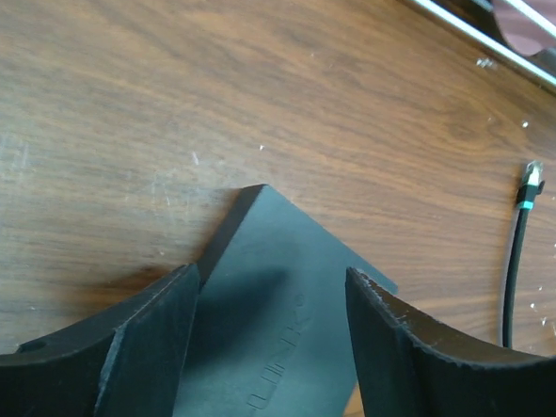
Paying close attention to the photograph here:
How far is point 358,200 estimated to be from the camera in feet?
0.722

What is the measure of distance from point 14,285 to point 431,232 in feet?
0.768

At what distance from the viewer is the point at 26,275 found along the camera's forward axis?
0.142 metres

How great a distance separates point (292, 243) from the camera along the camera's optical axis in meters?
0.168

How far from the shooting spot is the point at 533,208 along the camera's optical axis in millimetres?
316

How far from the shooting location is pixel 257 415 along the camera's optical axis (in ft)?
0.520

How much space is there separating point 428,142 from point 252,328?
0.178 meters

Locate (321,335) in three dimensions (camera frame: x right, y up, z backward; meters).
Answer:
(0.021, -0.061, -0.175)

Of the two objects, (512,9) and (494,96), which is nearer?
(512,9)

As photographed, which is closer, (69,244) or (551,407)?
(551,407)

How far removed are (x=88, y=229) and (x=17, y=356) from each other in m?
0.096

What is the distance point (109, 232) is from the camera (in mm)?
156

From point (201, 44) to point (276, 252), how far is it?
0.345ft

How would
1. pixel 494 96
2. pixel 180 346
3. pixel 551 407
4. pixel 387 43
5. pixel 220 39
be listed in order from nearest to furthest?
pixel 551 407 → pixel 180 346 → pixel 220 39 → pixel 387 43 → pixel 494 96

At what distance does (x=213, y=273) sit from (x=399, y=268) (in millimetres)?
135

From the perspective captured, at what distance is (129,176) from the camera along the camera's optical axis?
0.527ft

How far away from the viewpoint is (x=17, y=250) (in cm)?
14.1

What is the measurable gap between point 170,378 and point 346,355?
0.099m

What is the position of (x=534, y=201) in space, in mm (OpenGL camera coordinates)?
(230, 6, -317)

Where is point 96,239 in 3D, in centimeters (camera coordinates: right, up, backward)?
(-7.5, -1.3, -15.4)

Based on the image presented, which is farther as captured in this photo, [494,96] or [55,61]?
[494,96]

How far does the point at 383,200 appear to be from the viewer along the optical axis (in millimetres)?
230

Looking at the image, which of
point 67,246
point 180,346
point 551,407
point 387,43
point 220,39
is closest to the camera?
point 551,407
